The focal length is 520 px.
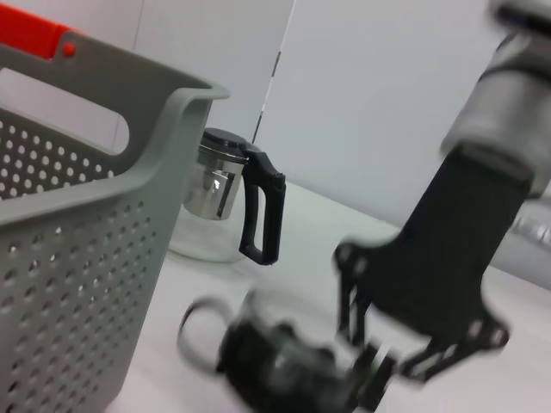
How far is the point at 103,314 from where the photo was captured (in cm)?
24.2

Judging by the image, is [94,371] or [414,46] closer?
[94,371]

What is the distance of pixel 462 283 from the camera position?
298 millimetres

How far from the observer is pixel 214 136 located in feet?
1.630

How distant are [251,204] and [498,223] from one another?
10.27 inches

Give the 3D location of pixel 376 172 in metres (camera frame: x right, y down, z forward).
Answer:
(0.180, -0.064, 0.883)

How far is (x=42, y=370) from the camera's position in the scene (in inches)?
8.25

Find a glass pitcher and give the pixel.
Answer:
(225,201)

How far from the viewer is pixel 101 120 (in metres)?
0.571

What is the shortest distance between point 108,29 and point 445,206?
0.392m

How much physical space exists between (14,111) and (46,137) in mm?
29

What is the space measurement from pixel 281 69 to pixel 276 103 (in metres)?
0.058

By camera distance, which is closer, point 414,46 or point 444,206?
point 444,206

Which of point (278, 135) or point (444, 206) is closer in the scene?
point (444, 206)

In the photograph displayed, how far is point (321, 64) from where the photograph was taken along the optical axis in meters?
0.873

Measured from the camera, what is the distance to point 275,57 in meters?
0.895

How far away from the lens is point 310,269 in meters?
0.584

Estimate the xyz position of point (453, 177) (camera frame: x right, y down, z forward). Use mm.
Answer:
(103, -18, 295)
